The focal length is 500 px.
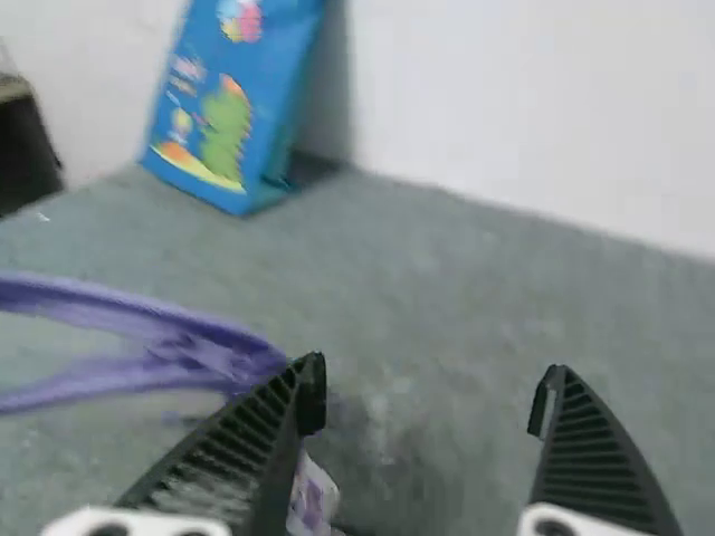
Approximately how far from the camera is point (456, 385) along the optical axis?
0.32m

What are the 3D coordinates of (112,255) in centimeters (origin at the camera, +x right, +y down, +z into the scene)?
(-23.1, -1.2, 45.6)

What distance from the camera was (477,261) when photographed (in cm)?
41.1

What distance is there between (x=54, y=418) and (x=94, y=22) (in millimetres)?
690

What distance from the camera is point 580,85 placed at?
40.2cm

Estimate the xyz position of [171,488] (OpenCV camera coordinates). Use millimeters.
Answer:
(-31, 35, 81)

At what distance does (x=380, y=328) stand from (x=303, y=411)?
24.8 centimetres

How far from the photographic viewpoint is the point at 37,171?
1209 millimetres

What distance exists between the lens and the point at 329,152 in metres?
0.61

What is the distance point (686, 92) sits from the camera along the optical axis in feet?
1.19

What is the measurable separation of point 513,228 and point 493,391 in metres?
0.18

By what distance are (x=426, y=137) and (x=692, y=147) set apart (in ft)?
0.76

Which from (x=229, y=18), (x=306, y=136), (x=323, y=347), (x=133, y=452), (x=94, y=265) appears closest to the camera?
(x=133, y=452)

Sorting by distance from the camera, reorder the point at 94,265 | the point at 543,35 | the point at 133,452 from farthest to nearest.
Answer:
1. the point at 94,265
2. the point at 543,35
3. the point at 133,452

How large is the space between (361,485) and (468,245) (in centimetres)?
22.7

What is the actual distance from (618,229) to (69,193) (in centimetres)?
55.6

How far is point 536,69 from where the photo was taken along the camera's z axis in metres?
0.41

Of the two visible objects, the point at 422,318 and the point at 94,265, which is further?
the point at 94,265

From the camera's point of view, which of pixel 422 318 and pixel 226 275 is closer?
pixel 422 318

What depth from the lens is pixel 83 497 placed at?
0.909 ft

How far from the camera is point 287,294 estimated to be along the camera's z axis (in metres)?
0.40

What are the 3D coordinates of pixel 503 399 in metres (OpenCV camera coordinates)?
(0.081, 0.079, 0.306)
